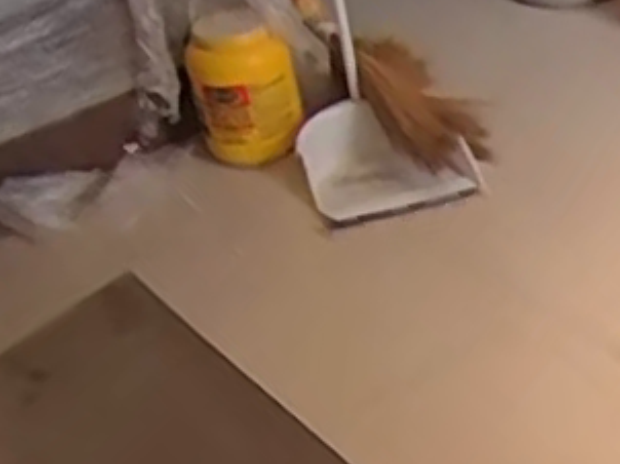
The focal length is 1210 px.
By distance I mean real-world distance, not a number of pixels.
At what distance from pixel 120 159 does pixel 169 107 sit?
108 mm

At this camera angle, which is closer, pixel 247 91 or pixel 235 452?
pixel 235 452

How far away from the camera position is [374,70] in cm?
181.2

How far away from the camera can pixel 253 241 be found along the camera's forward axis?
1855mm

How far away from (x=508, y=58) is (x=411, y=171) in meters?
0.606

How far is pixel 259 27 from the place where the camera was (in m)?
1.892

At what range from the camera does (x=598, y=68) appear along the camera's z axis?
2273 millimetres

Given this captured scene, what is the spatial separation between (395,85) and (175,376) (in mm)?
989

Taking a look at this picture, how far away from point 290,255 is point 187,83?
30.7 cm

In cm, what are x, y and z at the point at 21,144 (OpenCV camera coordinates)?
(-41.1, -12.7, 178.8)

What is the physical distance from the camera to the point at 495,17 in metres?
2.357

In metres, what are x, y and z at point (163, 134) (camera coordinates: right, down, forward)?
(-0.227, -0.153, 1.915)

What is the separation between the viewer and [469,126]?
5.736 ft

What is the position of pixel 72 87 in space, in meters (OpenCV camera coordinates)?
(-0.345, -0.213, 1.810)

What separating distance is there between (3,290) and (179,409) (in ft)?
3.256

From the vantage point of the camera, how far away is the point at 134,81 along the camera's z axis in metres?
1.854

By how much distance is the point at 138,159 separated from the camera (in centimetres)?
186.7

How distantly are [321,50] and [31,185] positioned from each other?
0.477 meters

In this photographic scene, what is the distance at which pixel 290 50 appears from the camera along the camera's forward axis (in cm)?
186.9

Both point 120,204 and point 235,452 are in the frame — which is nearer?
point 235,452
